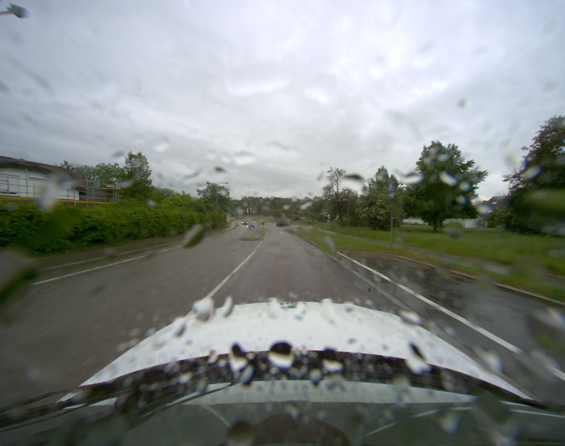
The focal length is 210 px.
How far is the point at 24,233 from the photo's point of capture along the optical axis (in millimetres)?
8397

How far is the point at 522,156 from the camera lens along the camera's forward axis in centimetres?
1991

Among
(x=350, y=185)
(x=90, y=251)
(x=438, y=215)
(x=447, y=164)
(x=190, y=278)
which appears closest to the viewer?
(x=190, y=278)

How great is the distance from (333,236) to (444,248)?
7.99 meters

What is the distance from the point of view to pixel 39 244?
902 centimetres

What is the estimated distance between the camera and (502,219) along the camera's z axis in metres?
22.1

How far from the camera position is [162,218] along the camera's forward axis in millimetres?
18662

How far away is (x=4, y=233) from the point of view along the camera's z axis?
782 cm

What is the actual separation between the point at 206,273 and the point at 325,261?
4.46 meters

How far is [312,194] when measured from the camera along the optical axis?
4491 cm

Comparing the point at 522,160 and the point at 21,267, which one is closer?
the point at 21,267

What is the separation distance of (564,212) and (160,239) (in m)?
32.7

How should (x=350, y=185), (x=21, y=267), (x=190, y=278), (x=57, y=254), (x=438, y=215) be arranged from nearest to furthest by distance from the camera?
(x=190, y=278) < (x=21, y=267) < (x=57, y=254) < (x=438, y=215) < (x=350, y=185)

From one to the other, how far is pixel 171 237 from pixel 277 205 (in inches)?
420

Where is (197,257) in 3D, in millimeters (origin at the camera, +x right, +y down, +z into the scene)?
(-4323, 1703, 10312)

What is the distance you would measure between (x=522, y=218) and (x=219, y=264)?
94.1 feet

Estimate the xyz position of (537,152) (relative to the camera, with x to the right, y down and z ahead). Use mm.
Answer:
(19735, -5390, 16603)

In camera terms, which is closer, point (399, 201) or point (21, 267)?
point (21, 267)

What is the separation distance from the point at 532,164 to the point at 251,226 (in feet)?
82.4

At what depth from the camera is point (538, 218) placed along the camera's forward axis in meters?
19.9

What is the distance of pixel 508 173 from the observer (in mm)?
17972

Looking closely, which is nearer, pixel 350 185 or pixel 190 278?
pixel 190 278

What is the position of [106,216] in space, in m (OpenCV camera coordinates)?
(-10.62, -0.29, 12.46)
